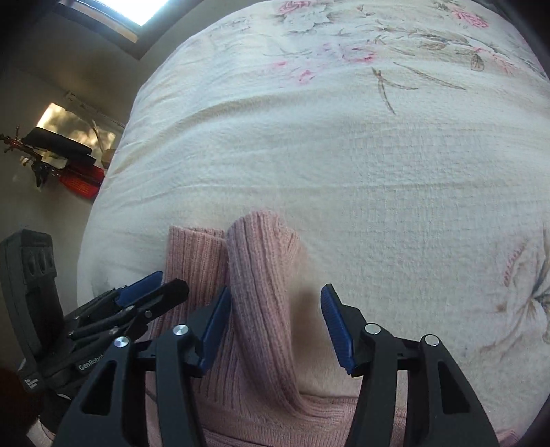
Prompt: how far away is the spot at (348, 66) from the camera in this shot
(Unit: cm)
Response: Around 17.6 centimetres.

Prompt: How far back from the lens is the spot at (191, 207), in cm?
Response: Around 19.6 centimetres.

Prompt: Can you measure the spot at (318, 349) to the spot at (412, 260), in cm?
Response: Around 8.4 centimetres.

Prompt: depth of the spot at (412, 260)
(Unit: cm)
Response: Around 11.2 centimetres.

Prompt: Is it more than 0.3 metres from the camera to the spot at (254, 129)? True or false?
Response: False.

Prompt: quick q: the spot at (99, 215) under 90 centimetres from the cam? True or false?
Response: True.

